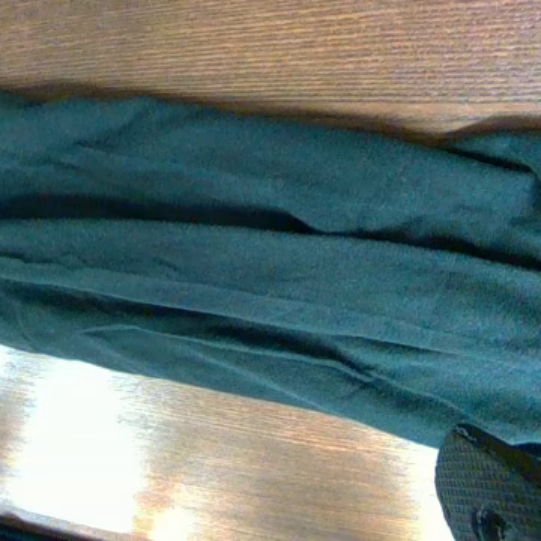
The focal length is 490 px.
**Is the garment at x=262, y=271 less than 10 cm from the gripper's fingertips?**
No.

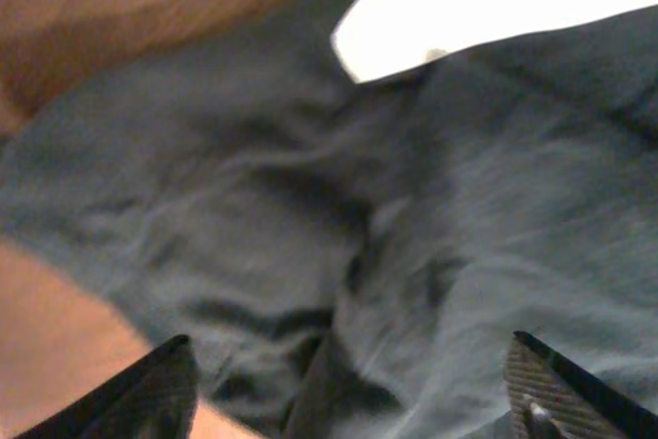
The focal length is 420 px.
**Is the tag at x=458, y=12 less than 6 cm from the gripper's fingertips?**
No.

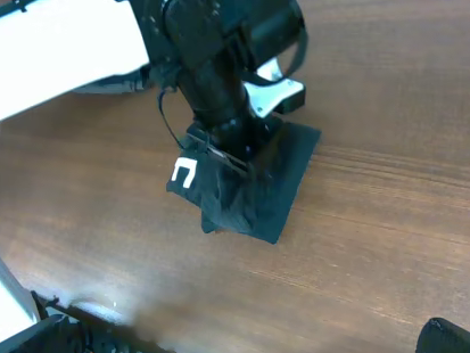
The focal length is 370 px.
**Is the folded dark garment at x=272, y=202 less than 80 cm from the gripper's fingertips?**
Yes.

